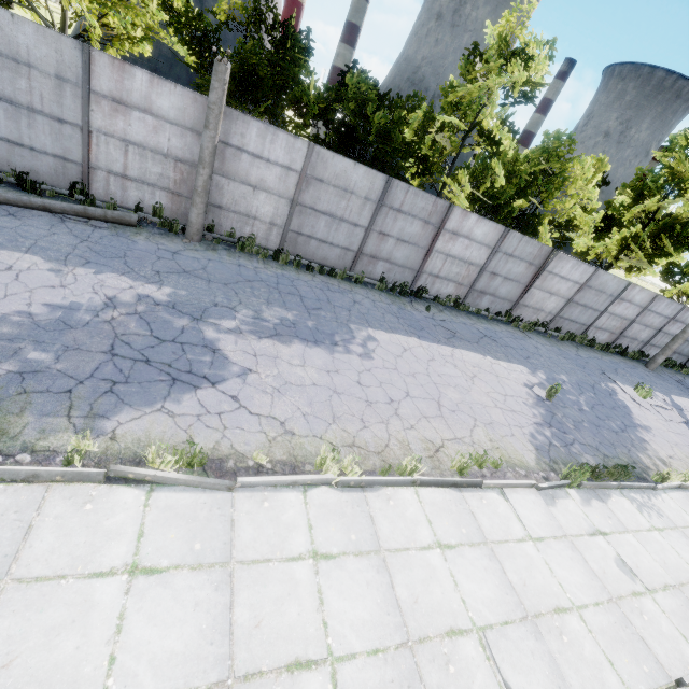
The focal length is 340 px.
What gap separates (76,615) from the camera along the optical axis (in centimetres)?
312

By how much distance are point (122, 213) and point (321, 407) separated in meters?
7.99

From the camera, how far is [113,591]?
335cm

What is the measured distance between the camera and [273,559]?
13.5 feet

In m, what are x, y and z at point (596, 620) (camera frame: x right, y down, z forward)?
(3.76, 4.11, 5.13)

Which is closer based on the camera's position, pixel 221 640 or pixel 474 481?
pixel 221 640

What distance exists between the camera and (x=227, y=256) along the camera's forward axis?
10.7 metres

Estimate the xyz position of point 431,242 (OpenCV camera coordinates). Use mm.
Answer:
(3502, -4111, 13922)

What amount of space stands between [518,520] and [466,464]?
4.03 ft

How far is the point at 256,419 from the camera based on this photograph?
5797 mm

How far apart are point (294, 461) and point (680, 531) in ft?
30.0

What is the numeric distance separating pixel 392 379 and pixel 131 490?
19.0 ft

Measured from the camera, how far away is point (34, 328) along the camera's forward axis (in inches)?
219

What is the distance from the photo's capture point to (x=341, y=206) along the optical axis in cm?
1213

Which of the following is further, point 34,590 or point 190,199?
point 190,199

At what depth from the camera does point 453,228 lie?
543 inches

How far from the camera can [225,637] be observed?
11.1ft

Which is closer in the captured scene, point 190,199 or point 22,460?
point 22,460

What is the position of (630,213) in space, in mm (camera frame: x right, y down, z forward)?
(15349, -7024, 18500)

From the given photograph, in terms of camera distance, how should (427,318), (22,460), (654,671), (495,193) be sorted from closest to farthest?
(22,460) < (654,671) < (427,318) < (495,193)

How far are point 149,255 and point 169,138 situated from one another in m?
3.76

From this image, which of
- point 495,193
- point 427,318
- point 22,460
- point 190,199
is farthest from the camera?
point 495,193

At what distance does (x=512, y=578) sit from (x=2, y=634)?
19.5 ft
